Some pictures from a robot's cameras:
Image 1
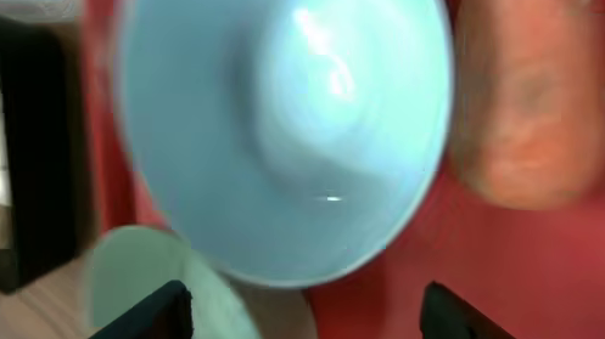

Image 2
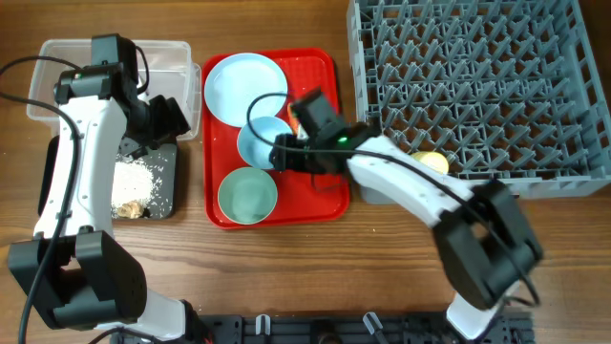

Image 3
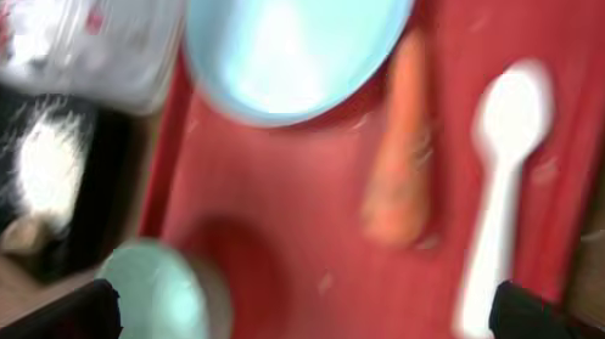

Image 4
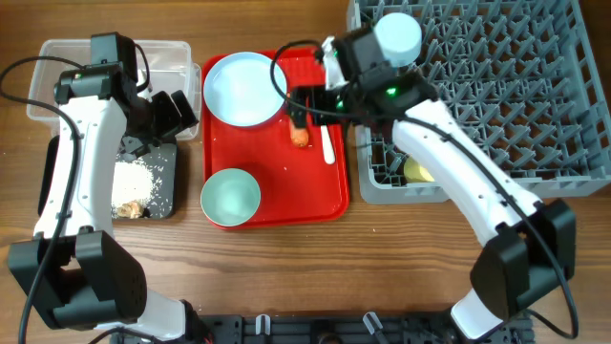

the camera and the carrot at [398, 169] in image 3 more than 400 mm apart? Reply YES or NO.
NO
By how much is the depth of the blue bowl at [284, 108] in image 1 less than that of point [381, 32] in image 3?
103 mm
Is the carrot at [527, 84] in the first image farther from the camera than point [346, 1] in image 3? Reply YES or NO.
NO
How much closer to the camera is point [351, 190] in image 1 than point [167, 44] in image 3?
189 mm
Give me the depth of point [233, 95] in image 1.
About 166 mm
